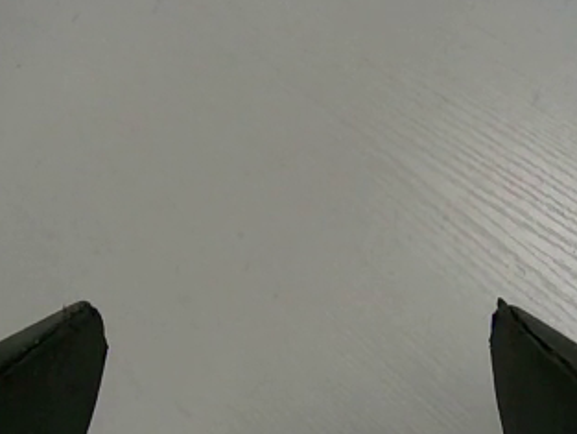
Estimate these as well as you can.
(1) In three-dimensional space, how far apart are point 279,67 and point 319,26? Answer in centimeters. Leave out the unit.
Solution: 3.2
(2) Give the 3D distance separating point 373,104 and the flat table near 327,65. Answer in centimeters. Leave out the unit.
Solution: 3.7
